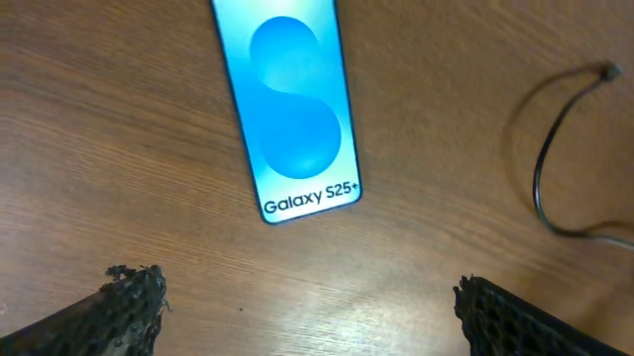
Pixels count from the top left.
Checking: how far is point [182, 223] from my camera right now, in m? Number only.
0.214
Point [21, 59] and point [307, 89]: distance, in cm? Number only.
15.8
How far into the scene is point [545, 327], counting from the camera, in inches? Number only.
2.6
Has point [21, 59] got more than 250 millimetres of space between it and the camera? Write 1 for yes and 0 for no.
0
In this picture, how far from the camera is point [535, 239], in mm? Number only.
311
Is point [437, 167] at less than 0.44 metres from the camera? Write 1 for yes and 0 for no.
1
